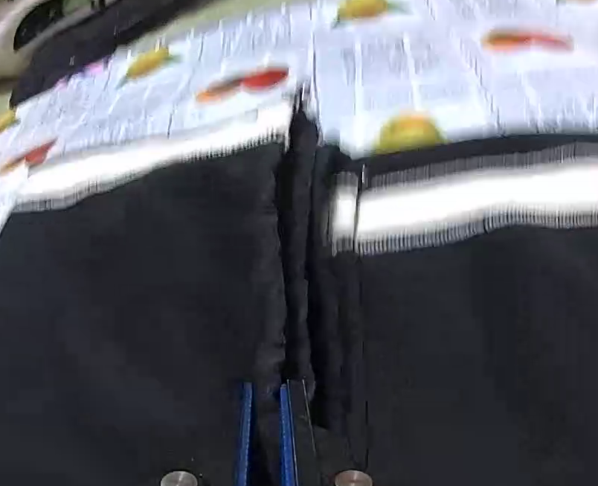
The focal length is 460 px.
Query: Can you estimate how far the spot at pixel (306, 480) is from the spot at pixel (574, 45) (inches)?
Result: 15.9
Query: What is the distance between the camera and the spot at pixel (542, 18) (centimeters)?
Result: 35.6
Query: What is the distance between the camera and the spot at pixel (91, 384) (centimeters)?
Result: 17.5
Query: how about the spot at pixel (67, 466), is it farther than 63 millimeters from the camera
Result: yes
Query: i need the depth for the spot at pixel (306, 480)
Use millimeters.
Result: 74
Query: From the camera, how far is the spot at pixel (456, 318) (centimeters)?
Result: 18.7
